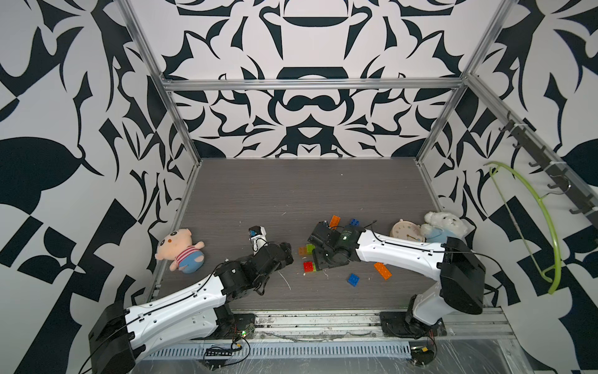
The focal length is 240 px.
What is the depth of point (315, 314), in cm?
78.4
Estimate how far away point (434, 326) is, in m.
0.75
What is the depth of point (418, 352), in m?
0.73
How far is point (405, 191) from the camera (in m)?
1.13
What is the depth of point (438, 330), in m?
0.74
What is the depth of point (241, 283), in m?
0.56
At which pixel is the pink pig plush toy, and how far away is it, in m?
(188, 256), 0.827 m
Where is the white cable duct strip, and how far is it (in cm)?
(388, 347), 72.2 cm
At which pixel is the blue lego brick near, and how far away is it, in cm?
(353, 280), 82.9 cm
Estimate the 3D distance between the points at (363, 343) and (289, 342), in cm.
22.6
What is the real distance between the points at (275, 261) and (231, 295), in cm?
12.3
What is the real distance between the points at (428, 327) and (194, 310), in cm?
59.8
